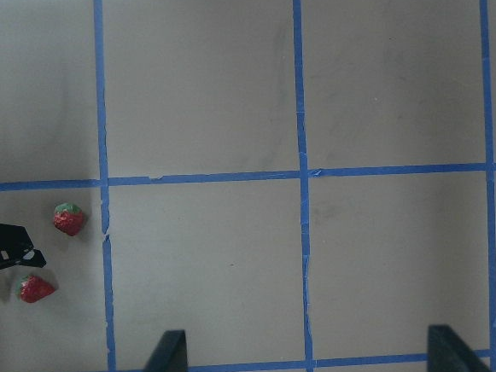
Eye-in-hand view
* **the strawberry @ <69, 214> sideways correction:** Left 25.0 centimeters.
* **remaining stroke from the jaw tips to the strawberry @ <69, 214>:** 29.4 centimeters.
